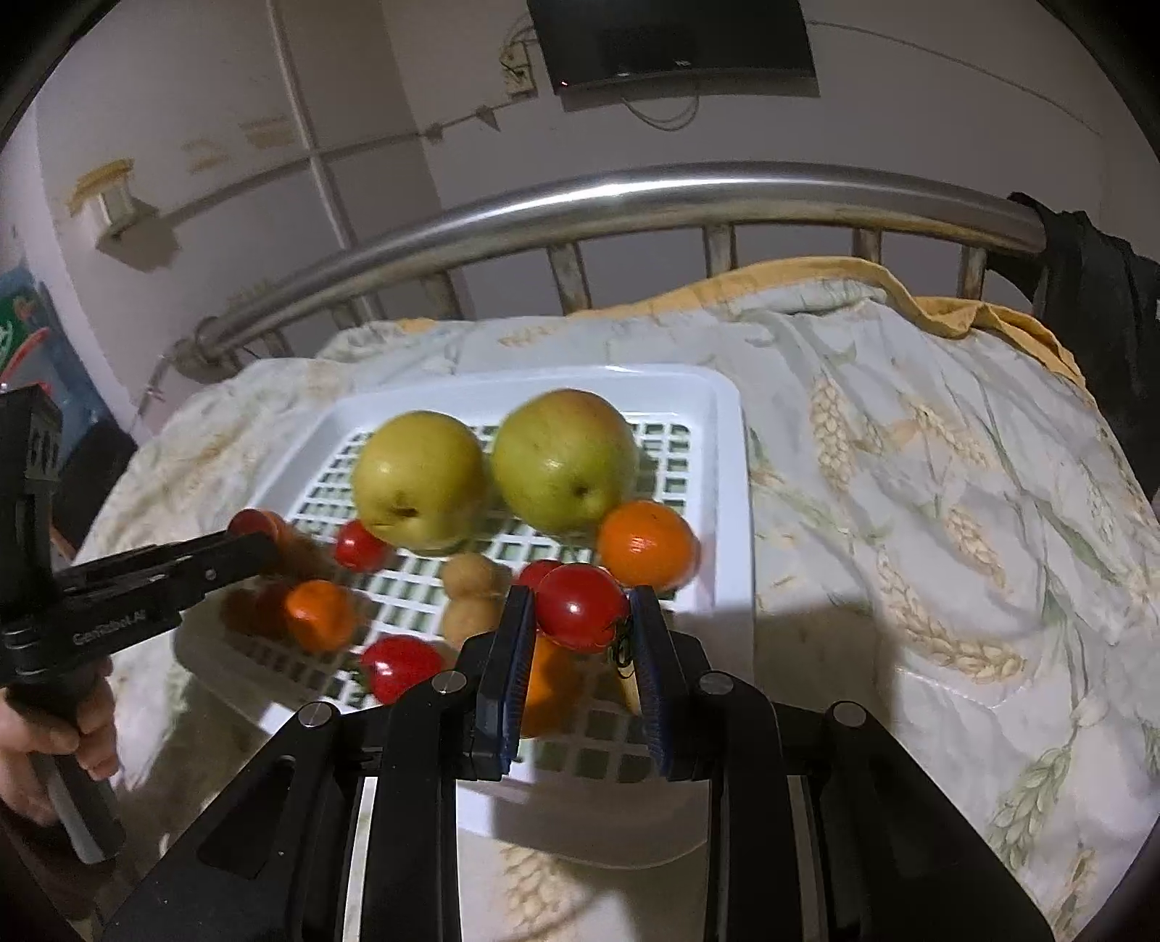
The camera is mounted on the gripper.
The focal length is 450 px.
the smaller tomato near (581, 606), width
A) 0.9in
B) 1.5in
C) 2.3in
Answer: A
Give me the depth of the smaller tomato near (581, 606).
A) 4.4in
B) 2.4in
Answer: A
